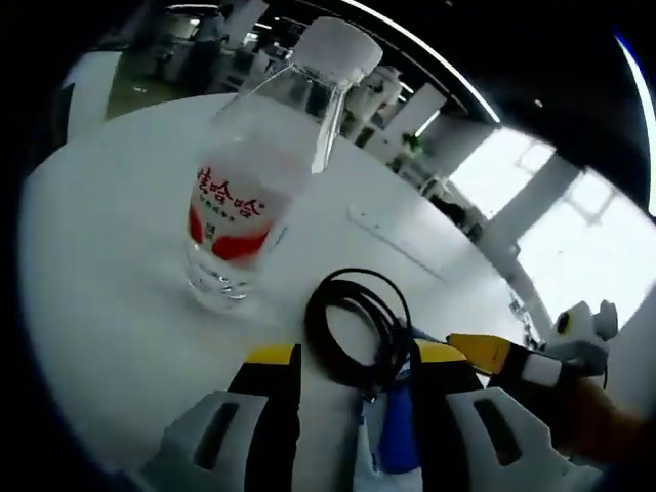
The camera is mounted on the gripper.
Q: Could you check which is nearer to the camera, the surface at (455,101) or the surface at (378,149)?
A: the surface at (378,149)
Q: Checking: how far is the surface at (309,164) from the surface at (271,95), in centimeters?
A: 3.2 centimetres
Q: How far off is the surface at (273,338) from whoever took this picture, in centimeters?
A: 14.8 centimetres
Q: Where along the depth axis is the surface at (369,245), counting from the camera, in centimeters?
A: 33.3 centimetres
